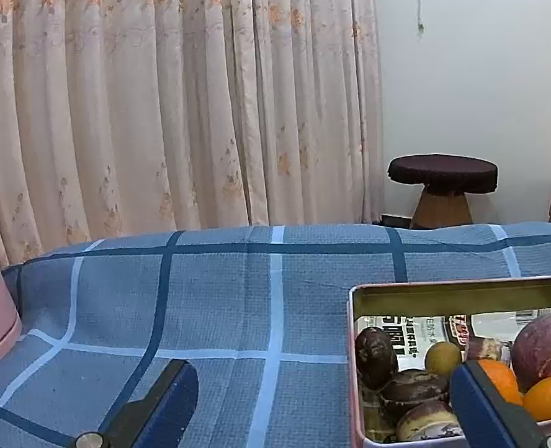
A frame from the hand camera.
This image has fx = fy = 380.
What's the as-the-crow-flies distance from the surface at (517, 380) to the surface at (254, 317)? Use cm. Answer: 20.5 centimetres.
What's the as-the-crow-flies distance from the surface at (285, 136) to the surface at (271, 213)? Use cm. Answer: 35.9 centimetres.
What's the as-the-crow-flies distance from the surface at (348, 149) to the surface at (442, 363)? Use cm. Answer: 202.5 centimetres.
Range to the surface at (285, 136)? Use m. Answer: 1.702 metres.
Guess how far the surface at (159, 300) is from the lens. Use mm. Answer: 326 millimetres.
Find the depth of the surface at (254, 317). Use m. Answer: 0.307 metres.
